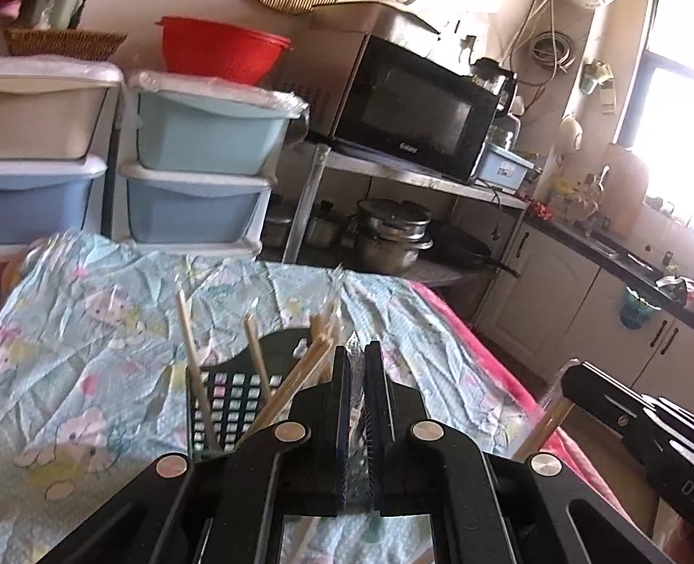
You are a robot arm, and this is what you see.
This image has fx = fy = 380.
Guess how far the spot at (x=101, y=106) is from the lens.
The depth is 52.2 cm.

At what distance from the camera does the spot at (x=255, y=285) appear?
About 61.1 cm from the camera.

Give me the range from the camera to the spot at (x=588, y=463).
It's 44.3 cm away.

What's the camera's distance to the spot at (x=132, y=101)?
I'd say 53.3 cm.

